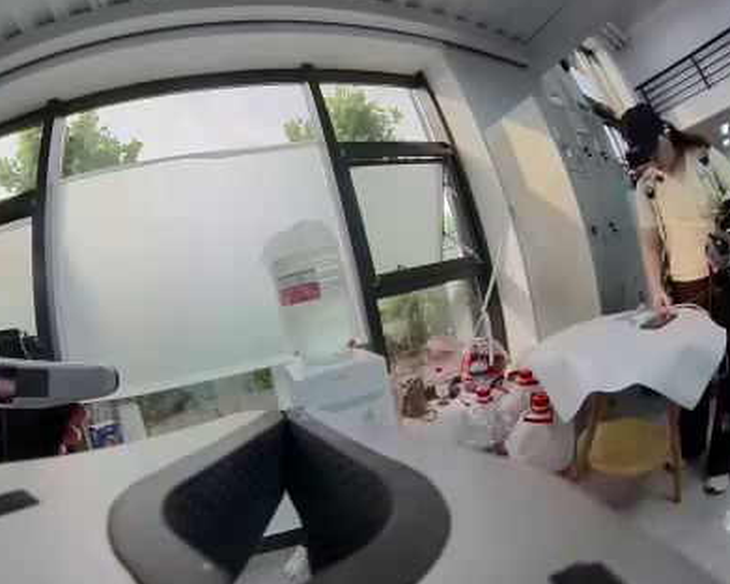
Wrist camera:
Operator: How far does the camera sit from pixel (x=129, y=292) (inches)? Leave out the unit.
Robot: 43.1
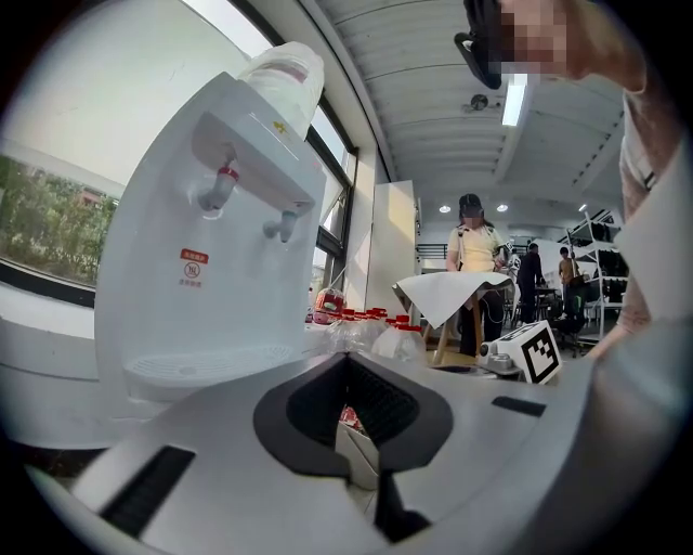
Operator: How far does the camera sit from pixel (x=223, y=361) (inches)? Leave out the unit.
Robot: 6.6
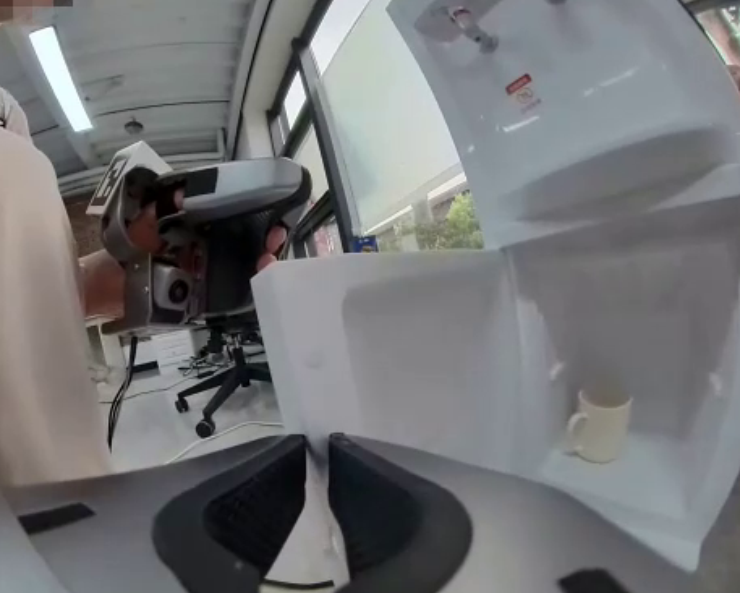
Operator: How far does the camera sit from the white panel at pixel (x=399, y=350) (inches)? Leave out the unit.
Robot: 5.2
